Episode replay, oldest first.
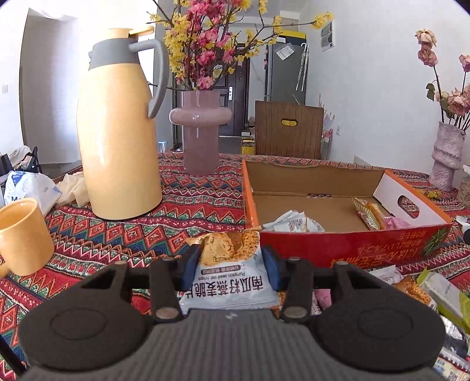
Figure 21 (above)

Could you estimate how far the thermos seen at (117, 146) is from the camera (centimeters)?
Its depth is about 28.4 cm.
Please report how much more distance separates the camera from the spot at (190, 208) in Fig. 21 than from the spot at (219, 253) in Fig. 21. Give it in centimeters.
My estimate is 24.4 cm.
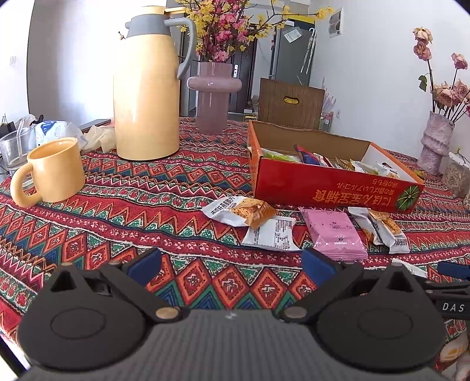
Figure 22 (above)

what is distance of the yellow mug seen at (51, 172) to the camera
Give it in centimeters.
It's about 23.7 cm away.
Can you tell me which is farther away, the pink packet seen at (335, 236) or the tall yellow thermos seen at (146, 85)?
The tall yellow thermos is more distant.
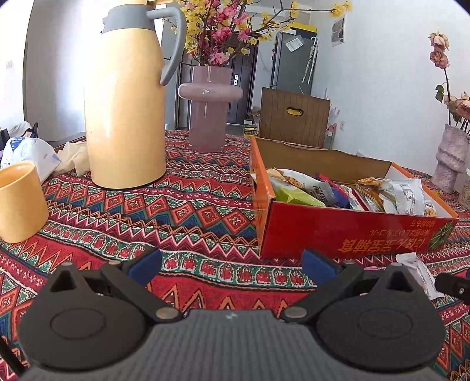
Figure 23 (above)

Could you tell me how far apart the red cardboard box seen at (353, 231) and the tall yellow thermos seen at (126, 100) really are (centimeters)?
Roughly 32.4 cm in a straight line.
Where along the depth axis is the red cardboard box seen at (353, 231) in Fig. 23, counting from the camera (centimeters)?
About 19.9 cm.
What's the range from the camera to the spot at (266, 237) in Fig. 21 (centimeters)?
Approximately 19.9 cm.
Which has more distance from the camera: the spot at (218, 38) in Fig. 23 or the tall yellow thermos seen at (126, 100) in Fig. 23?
That's the spot at (218, 38) in Fig. 23.
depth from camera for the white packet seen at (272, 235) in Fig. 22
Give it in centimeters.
It's about 24.0 cm away.
